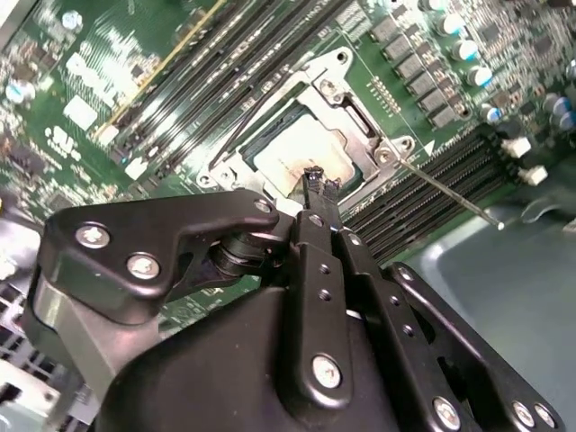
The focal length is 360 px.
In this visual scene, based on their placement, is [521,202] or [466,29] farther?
[521,202]

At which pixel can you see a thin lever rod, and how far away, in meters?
(445, 191), 0.149 meters

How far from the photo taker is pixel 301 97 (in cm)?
16.8

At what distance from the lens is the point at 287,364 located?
0.214 ft

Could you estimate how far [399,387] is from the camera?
0.239 ft

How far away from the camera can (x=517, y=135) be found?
0.167m

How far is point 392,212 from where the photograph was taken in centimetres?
20.3

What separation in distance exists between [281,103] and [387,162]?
0.062 metres

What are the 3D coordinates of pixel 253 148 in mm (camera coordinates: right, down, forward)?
(-17, -34, 184)

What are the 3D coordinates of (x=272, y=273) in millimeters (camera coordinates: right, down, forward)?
(-5, 20, 118)

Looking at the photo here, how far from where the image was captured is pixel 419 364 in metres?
0.077

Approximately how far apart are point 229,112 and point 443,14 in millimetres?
108

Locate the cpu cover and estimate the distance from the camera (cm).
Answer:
[359, 110], 17.2 cm

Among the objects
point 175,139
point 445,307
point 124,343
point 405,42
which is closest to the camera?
point 124,343

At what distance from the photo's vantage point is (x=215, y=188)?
19.3 cm

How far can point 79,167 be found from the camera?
0.633 ft

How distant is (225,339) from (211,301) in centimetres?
17.6

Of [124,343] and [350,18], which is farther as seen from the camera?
[350,18]

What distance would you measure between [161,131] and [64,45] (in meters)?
0.057
